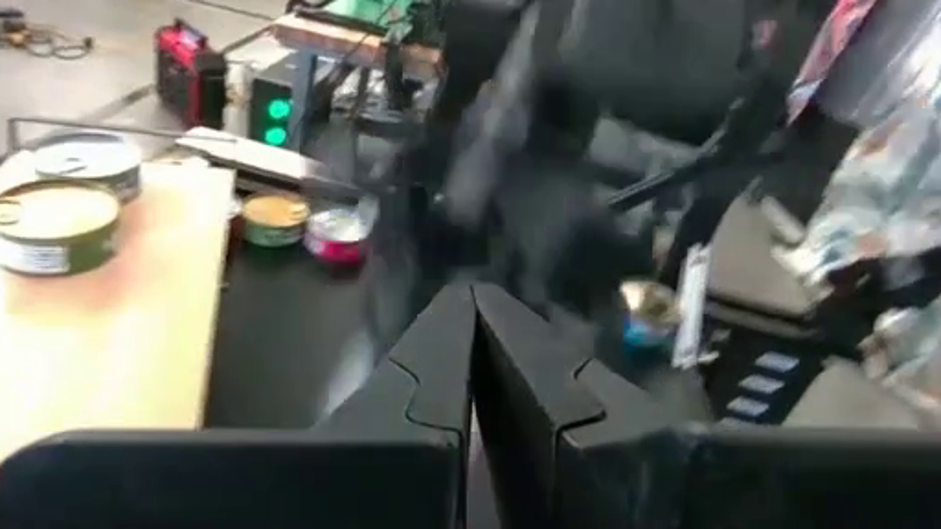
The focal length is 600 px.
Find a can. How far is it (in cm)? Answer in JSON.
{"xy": [56, 213], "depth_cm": 43.9}
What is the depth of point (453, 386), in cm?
6.7
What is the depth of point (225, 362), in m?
0.583
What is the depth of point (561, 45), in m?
0.202
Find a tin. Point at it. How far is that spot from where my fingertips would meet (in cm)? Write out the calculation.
Where the fingertips would meet: pixel (476, 313), depth ≈ 11.0 cm
Tin: pixel (272, 212), depth ≈ 78.3 cm
Forward = object depth − fingertip depth = 78.3 − 11.0 = 67.3 cm
Right of the fingertips ≈ -20.5 cm
Down from the fingertips ≈ -1.5 cm
Straight-line distance = √(forward² + right² + down²) = √(67.3² + (-20.5)² + (-1.5)²) = 70.4 cm
